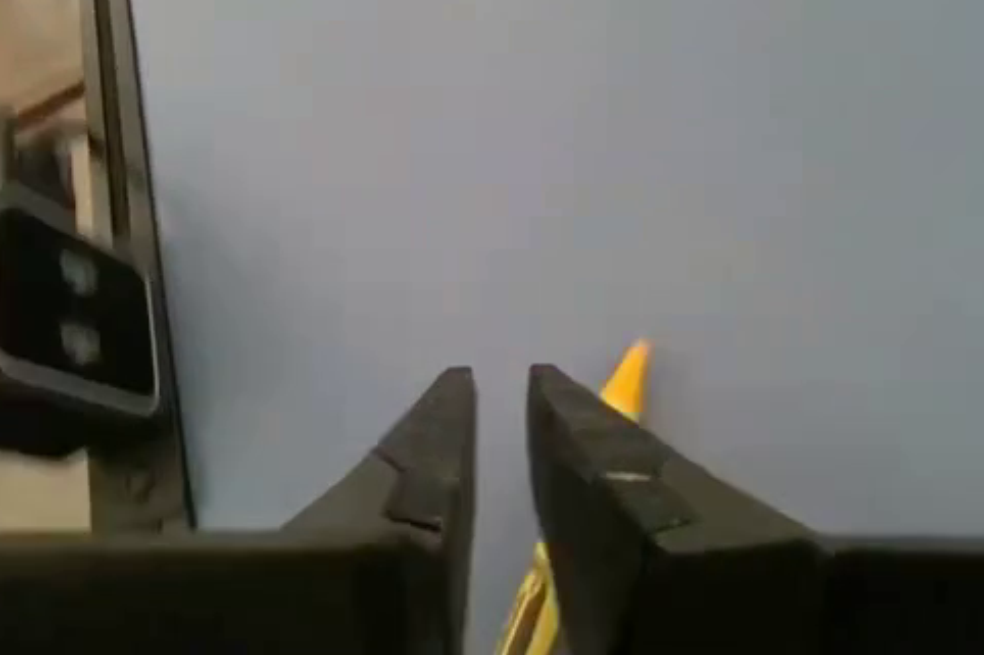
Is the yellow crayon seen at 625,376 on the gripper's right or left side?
right

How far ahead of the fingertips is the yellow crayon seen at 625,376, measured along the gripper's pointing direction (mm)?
21 mm

